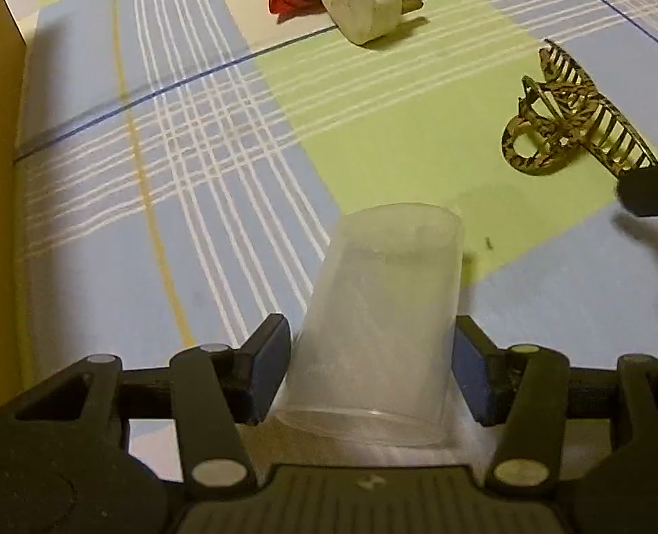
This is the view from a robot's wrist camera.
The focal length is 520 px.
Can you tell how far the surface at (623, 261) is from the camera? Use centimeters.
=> 18.2 centimeters.
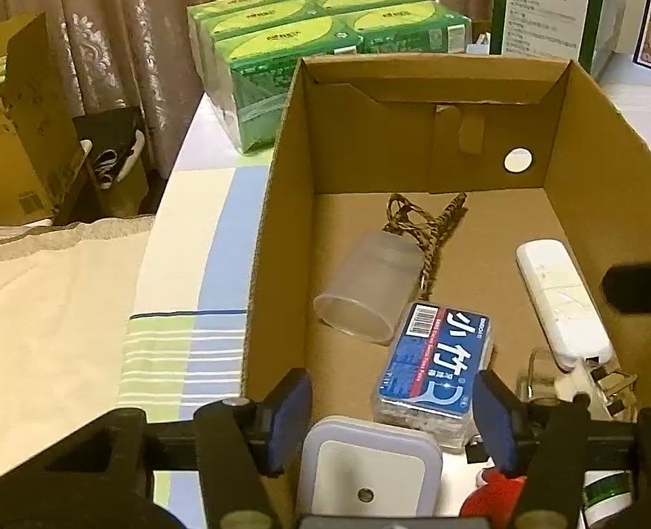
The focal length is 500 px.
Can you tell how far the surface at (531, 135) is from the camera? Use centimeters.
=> 38.0 centimeters.
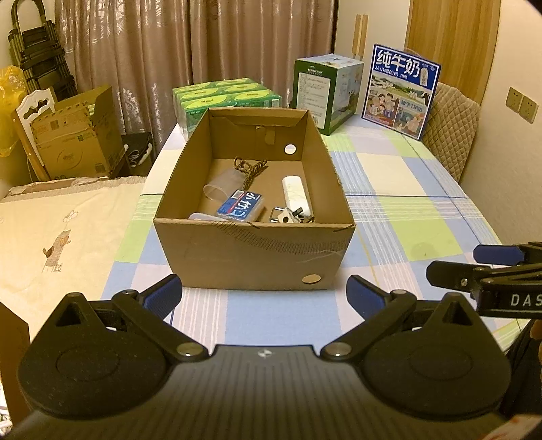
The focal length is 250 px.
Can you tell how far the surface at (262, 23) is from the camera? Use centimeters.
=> 118.3 centimeters.
